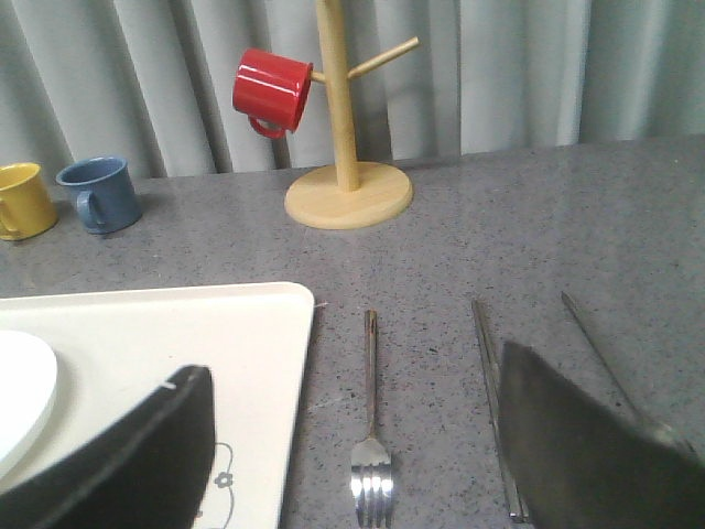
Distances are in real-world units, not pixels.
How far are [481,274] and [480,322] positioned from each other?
6.5 cm

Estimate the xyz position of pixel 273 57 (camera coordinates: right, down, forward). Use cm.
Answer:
(-7.5, -19.2, 54.1)

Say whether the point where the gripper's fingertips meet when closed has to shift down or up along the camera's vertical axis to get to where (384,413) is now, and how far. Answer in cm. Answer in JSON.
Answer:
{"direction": "down", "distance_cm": 7.6}

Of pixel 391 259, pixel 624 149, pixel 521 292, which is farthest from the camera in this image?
pixel 624 149

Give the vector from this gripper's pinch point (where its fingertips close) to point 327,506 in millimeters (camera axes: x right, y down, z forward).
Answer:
(-15, 114, 197)

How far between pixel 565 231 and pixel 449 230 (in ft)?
0.354

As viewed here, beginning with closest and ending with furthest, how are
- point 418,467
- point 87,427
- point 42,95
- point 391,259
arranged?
point 418,467 → point 87,427 → point 391,259 → point 42,95

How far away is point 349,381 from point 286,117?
0.288m

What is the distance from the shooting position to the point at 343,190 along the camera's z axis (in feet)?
2.030

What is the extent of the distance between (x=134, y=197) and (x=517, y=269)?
435 millimetres

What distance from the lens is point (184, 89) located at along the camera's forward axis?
0.689 metres

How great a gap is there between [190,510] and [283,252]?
0.448m

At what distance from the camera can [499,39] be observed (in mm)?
621

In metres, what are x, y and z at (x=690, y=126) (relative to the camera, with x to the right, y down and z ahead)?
(0.421, -0.155, 0.675)

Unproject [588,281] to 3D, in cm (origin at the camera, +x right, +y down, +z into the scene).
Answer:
(20.0, 2.5, 45.5)

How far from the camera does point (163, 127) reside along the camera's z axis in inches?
27.71

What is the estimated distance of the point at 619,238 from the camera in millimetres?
501

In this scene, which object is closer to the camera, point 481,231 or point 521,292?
point 521,292

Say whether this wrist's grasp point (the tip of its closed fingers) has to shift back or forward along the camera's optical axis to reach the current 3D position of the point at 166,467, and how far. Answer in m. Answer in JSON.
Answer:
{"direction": "back", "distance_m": 0.026}

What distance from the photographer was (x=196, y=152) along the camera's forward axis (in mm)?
725

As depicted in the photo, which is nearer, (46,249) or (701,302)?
(701,302)

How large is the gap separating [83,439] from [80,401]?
3.7 centimetres

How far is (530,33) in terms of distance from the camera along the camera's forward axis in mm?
633

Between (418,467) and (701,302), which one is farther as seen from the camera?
(701,302)

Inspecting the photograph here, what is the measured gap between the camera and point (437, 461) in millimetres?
330

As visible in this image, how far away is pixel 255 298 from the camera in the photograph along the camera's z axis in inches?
18.95

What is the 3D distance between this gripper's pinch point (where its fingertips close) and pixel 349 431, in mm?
253
